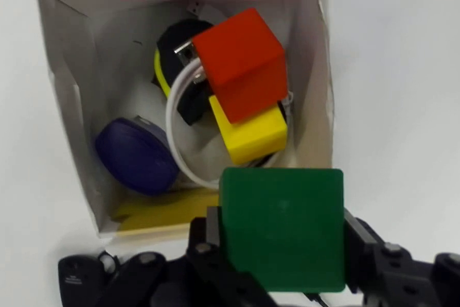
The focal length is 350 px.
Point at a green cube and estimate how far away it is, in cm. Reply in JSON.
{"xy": [283, 231], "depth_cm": 14.7}
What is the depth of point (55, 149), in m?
0.350
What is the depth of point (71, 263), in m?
0.359
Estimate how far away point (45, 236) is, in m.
0.375
